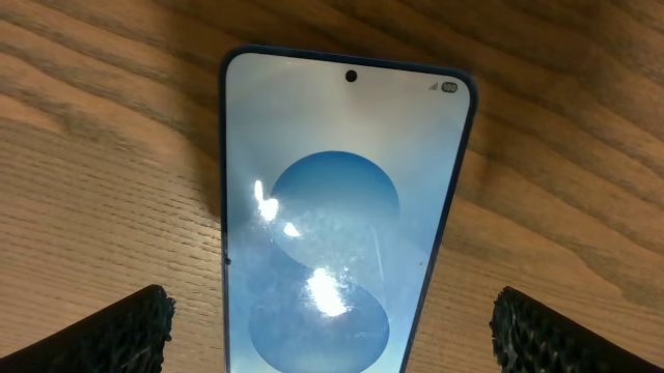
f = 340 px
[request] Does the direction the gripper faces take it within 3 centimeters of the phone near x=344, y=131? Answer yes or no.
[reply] No.
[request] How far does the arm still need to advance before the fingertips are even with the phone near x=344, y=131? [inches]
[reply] 1.1 inches.
